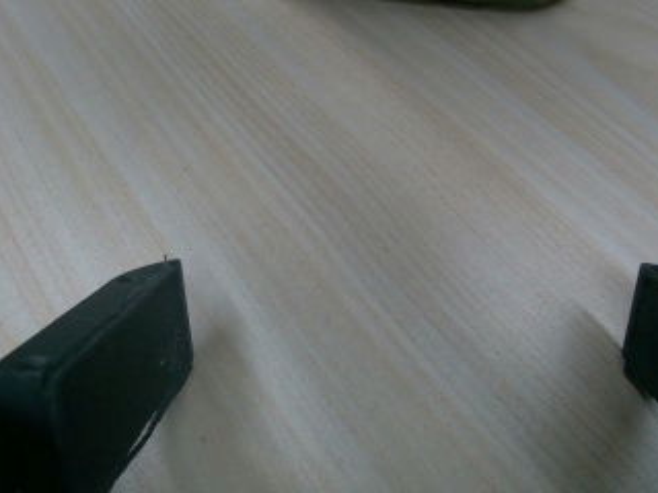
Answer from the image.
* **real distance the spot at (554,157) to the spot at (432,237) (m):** 0.043
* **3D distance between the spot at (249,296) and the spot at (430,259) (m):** 0.044
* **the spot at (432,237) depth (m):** 0.109
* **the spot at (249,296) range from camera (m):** 0.106
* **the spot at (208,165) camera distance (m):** 0.124
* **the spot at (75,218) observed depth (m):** 0.119
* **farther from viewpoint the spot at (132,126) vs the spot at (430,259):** spot at (132,126)
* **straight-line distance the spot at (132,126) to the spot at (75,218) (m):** 0.032
